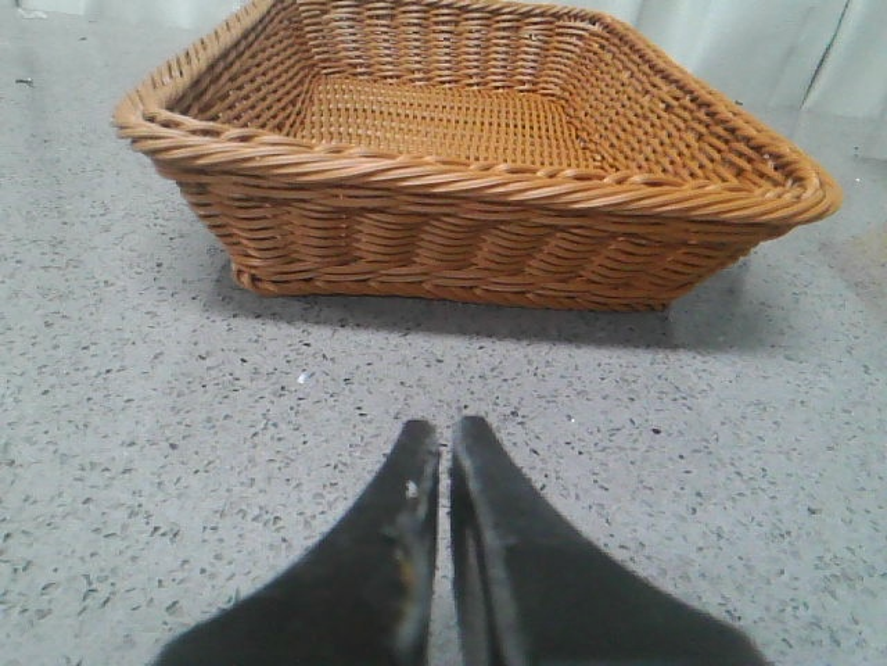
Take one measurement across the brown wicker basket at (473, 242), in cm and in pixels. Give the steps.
True size ≈ 23.3 cm
Opposite edges: (118, 134), (822, 169)
Apparent size = √((822 − 118)² + (169 − 134)²) = 705 px
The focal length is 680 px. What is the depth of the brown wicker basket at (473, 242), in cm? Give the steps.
Distance = focal length × true size / apparent size = 680 × 23.3 / 705 = 22.5 cm
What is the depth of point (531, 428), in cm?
21.3
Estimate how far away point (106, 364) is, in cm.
21.5
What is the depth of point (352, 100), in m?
0.438
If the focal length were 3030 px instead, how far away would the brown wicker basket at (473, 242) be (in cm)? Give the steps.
Distance = focal length × true size / apparent size = 3030 × 23.3 / 705 = 100.1 cm
